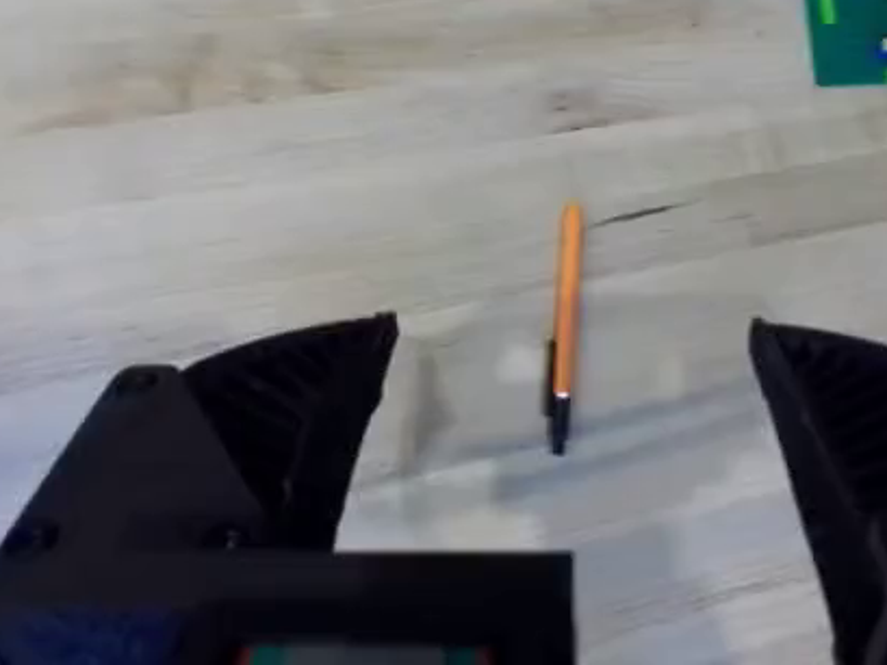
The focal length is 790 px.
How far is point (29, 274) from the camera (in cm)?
42.3
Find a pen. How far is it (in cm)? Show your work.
Pixel: (564, 326)
Edge pixels: (553, 453), (575, 205)
Size in the image = sqrt((575 - 553)**2 + (453 - 205)**2) = 249 px
Physical size ~ 14.4 cm
Distance from the camera = focal length * physical size / size in the image = 790 * 14.4 / 249 = 45.7 cm
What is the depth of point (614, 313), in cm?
47.2
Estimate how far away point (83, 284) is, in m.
0.427
